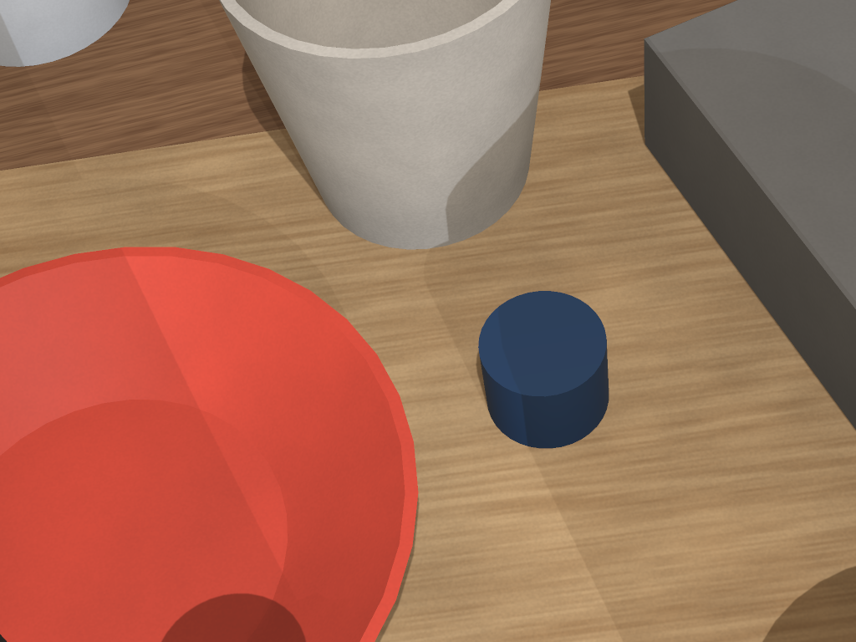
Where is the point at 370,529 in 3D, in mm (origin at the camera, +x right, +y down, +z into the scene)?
(-13, 47, 363)

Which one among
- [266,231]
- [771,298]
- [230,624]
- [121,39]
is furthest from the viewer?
[121,39]

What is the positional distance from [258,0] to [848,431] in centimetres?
18.1

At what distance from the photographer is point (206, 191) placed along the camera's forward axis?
0.45m

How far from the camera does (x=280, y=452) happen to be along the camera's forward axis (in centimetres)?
39.2

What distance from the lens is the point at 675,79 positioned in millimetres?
401

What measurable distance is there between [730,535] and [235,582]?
4.56 inches

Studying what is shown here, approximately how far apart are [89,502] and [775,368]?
172mm

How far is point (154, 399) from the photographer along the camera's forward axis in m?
0.41

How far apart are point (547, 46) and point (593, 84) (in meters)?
0.02

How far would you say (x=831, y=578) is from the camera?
0.36 m

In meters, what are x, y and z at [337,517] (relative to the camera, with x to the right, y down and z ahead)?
(-0.021, 0.046, 0.373)

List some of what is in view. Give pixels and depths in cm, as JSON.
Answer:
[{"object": "cylinder", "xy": [545, 369], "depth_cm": 37.6}]

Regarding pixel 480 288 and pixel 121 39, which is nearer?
pixel 480 288

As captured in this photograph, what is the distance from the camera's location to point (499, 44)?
36.7 centimetres

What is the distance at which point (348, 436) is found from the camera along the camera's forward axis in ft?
1.25

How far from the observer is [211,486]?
39.1 cm

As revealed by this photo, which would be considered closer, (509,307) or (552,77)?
(509,307)
